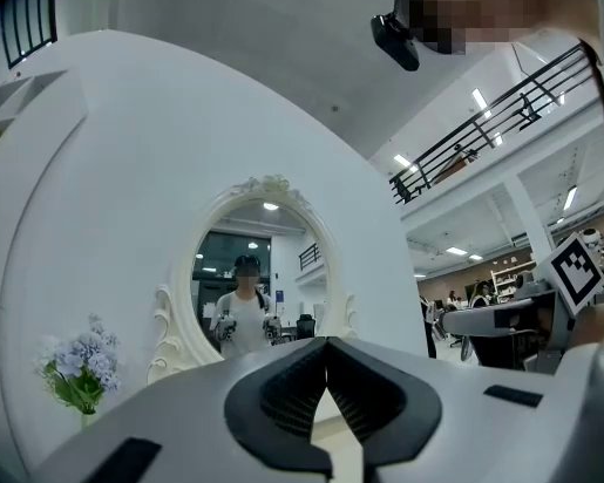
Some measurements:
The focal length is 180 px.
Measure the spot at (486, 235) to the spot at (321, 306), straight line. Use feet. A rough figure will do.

16

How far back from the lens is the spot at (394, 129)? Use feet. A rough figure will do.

11

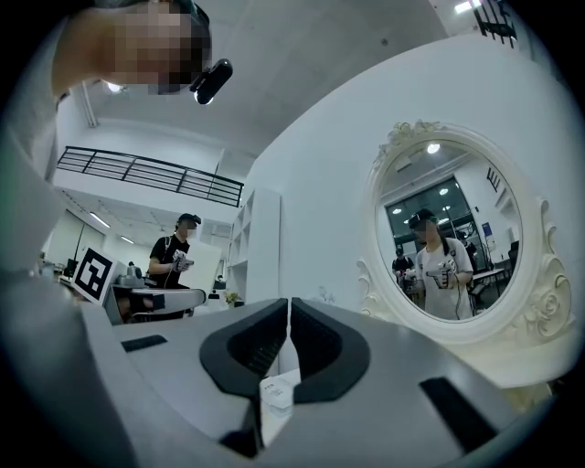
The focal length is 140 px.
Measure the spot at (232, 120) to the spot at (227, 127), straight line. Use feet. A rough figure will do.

1

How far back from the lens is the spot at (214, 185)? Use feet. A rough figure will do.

11

